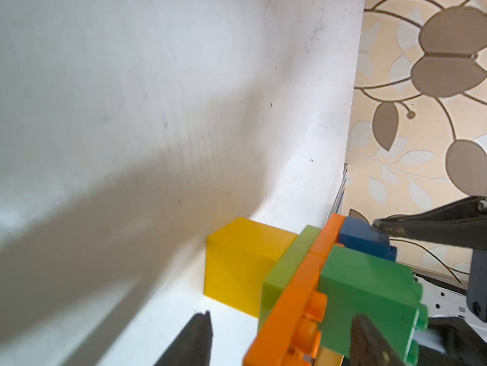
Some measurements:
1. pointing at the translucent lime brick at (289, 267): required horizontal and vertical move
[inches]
right 0.1 in, up 0.3 in
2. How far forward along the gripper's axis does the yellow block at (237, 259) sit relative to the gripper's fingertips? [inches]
about 1.2 in
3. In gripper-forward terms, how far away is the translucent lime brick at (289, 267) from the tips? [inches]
about 0.8 in
